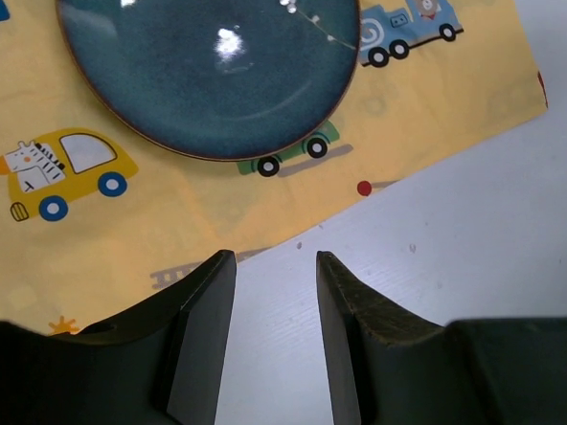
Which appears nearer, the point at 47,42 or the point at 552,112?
the point at 47,42

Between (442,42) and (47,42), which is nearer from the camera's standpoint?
(47,42)

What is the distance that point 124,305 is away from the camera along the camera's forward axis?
27.7 cm

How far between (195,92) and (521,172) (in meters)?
0.320

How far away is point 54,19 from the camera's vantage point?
26.3 cm

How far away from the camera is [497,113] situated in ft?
1.179

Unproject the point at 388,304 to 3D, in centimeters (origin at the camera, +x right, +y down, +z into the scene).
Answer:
(2.5, 2.2, 9.0)

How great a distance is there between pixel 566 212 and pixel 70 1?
479mm

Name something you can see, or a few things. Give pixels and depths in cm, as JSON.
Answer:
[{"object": "plate", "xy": [210, 59], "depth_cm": 28.4}]

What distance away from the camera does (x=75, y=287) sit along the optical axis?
268mm

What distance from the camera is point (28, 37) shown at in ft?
0.850

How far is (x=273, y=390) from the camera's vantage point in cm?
30.9

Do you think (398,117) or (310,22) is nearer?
(310,22)

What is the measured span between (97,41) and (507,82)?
0.361m

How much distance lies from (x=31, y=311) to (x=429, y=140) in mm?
349

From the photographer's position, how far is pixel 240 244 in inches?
11.77

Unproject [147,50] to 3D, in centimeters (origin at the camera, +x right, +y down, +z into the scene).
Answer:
(-9.8, -11.7, 27.0)

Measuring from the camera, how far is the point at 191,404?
8.4 centimetres
